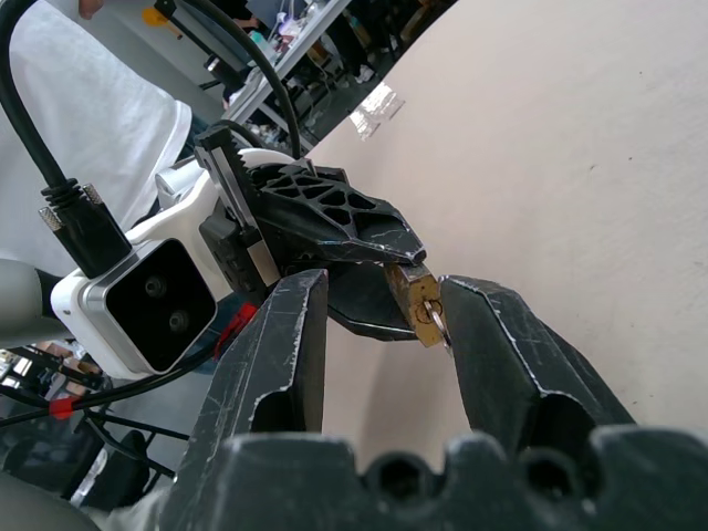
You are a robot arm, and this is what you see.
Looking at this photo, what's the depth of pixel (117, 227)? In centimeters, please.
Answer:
16.9cm
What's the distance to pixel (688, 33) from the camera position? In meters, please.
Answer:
0.220m
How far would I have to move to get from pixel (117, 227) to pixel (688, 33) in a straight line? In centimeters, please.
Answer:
28.7cm
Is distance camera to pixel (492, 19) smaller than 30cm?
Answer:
No
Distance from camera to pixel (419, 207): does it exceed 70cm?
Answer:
No
